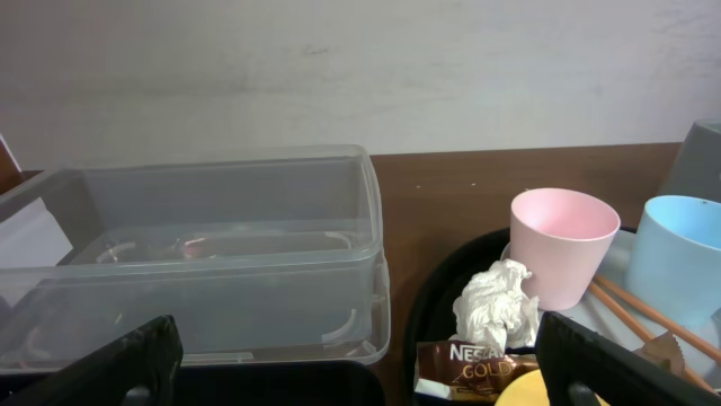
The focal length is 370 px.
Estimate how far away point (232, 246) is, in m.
0.410
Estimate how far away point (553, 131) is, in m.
0.626
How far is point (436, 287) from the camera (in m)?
0.326
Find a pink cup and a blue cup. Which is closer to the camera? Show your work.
Pink cup: pixel (564, 223), depth ≈ 32.1 cm
Blue cup: pixel (674, 268), depth ≈ 27.1 cm
Compare the depths: 27.1 < 32.1
Closer to the camera: blue cup
